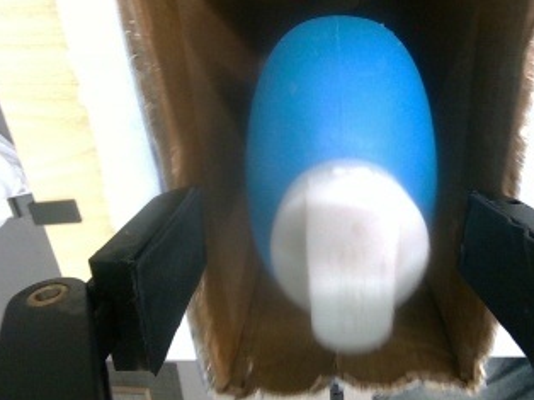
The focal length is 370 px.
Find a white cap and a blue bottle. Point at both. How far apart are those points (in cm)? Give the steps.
White cap: at (349, 249), depth ≈ 6.7 cm
Blue bottle: at (342, 138), depth ≈ 8.3 cm
Offset across the image ≈ 2.3 cm
Depth offset = 8.3 - 6.7 = 1.6 cm
Distance = sqrt(offset across the image^2 + depth offset^2) = sqrt(2.3^2 + 1.6^2) = 2.8 cm
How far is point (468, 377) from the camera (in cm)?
12.1
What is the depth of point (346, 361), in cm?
13.3
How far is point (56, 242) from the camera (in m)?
0.32
